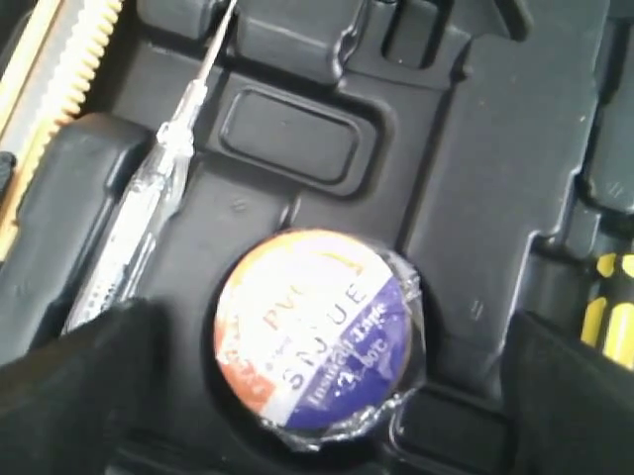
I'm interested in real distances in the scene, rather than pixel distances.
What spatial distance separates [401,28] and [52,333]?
0.411 ft

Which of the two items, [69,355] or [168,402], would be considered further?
[168,402]

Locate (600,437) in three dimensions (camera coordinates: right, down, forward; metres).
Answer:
(0.048, 0.037, 0.083)

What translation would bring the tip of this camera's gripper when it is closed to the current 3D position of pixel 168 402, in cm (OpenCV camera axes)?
(-3.8, 1.3, 0.2)

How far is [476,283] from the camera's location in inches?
4.85

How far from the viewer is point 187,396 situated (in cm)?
12.3

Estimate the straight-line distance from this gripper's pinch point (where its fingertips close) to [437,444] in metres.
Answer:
0.04

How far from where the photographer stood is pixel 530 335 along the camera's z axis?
106 mm

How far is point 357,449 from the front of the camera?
0.12m

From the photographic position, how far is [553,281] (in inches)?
5.37

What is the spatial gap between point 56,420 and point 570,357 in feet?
0.30

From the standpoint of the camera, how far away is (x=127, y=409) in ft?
0.36

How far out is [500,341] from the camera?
12.1 cm

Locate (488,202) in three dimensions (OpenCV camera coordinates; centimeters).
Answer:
(4.5, -0.4, 12.8)

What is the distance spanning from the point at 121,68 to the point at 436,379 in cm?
12.0

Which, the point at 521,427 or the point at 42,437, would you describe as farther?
the point at 521,427

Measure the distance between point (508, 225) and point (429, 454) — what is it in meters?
0.06

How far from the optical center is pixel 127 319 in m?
0.10

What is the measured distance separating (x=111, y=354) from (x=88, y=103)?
0.244 feet

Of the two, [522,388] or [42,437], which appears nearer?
[42,437]

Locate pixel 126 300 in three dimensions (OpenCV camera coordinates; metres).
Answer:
(-0.044, 0.019, 0.113)

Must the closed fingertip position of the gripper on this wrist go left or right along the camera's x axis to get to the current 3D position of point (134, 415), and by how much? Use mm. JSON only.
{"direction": "left", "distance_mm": 44}

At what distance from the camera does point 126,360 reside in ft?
0.35

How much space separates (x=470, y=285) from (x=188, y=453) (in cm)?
8.1
